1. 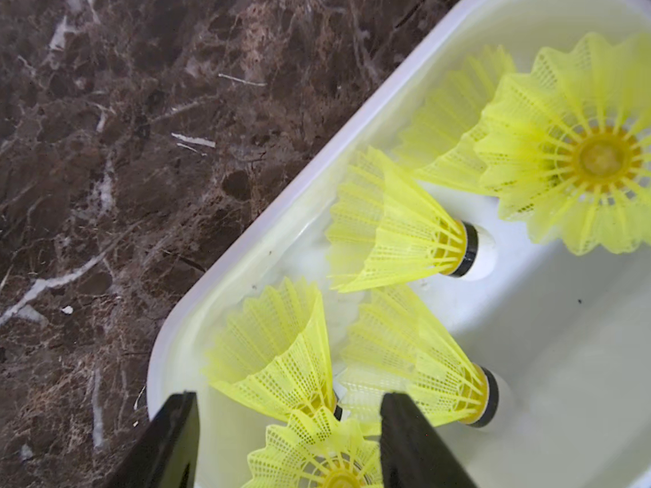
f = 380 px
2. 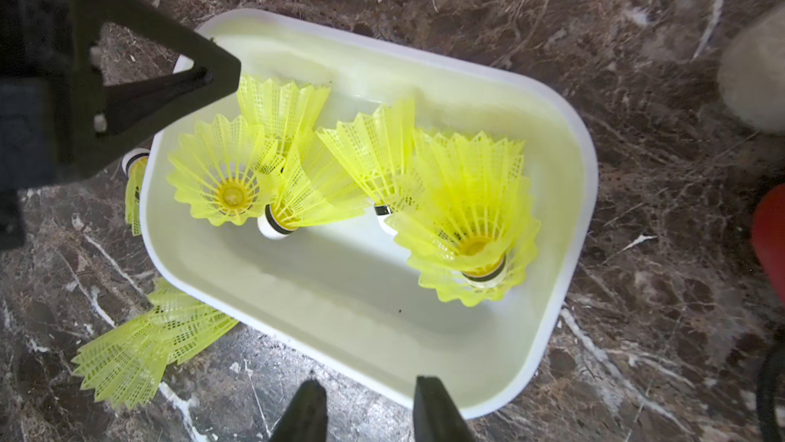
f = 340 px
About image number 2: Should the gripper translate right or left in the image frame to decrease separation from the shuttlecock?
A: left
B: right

A

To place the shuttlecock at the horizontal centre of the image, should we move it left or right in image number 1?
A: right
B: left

B

